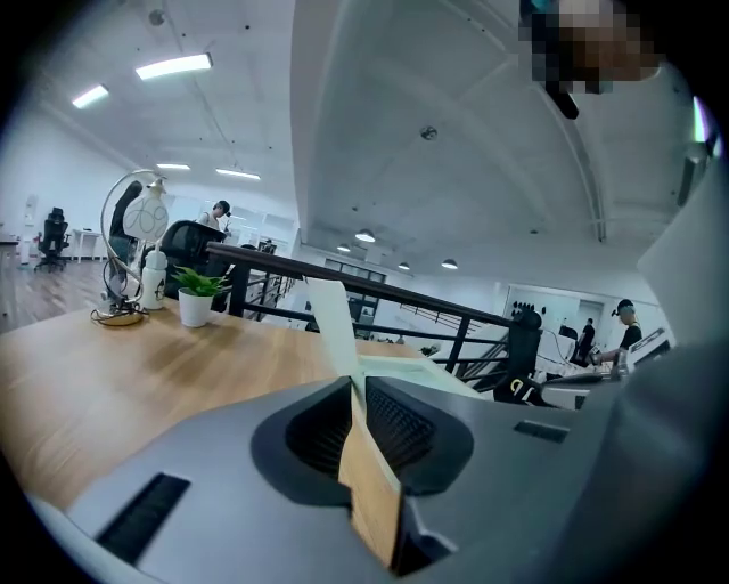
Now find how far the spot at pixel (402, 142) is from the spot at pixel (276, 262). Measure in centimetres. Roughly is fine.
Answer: Best guess: 334 centimetres.
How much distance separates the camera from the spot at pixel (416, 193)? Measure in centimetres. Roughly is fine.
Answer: 391 centimetres or so.
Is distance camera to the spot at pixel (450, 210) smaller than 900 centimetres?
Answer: yep
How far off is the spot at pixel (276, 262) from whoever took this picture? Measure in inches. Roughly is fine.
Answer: Depth: 28 inches.
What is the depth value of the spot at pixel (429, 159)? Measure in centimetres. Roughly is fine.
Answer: The depth is 270 centimetres.
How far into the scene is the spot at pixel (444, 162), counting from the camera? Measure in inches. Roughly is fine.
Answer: Roughly 104 inches.
